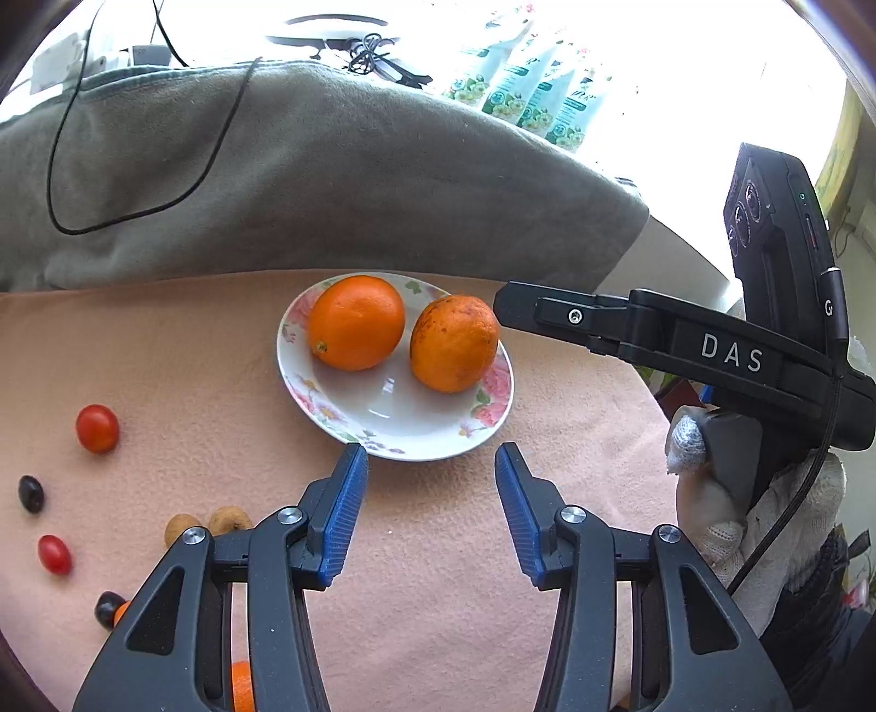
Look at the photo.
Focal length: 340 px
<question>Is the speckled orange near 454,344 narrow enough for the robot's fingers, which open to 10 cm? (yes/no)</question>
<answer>yes</answer>
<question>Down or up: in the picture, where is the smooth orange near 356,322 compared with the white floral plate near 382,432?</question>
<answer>up</answer>
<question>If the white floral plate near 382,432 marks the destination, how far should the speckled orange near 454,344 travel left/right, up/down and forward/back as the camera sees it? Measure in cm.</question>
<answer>4.5 cm left, 5.5 cm down, 1.3 cm back</answer>
